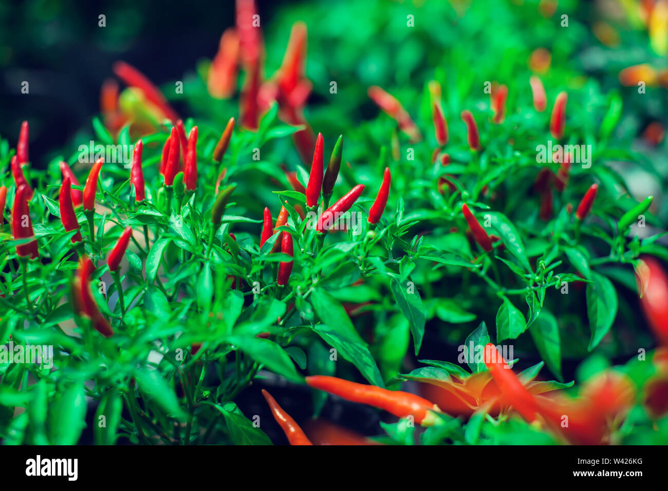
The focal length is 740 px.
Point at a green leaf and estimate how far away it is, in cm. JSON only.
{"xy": [600, 307], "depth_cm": 36.4}
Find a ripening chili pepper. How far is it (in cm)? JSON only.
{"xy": [379, 398], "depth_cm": 33.1}
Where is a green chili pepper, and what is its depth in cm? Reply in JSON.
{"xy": [221, 204], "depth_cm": 31.4}
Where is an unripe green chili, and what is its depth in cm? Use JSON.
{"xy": [333, 168], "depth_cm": 33.8}
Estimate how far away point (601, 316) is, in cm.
36.2
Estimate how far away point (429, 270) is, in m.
0.424
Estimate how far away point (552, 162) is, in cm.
41.8
